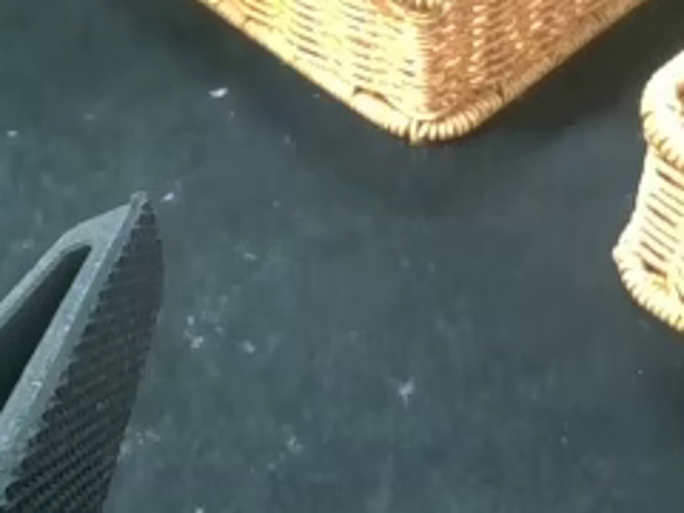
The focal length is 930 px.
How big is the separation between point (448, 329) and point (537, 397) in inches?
1.45

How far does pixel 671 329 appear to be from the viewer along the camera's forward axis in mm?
282

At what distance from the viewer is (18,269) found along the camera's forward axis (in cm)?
32.9

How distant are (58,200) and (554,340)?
18.6cm

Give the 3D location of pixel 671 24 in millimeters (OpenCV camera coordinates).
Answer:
(137, -96, 376)

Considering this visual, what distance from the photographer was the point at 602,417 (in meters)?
0.265

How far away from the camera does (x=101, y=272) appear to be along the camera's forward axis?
110 millimetres

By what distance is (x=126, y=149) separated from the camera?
36.2 centimetres

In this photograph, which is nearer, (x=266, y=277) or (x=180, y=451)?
(x=180, y=451)

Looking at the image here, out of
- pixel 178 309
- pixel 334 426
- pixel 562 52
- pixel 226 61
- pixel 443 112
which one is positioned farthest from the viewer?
pixel 226 61

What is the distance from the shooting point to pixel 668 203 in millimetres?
263

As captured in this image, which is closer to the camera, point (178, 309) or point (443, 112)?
point (178, 309)

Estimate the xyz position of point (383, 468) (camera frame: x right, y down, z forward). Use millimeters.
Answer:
(12, 61, 264)

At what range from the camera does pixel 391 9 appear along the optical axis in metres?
0.311

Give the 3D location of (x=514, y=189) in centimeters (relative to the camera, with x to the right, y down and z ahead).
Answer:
(6.2, -2.4, 32.7)

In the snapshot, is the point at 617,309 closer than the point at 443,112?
Yes

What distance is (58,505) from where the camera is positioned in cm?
9.3

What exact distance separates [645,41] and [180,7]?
7.89 inches

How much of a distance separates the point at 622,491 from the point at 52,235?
0.212 metres

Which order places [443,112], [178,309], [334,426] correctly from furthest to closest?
[443,112] > [178,309] > [334,426]

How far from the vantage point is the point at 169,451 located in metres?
0.276

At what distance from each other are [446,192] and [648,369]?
0.097 meters

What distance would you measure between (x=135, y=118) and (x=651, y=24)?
0.698 feet
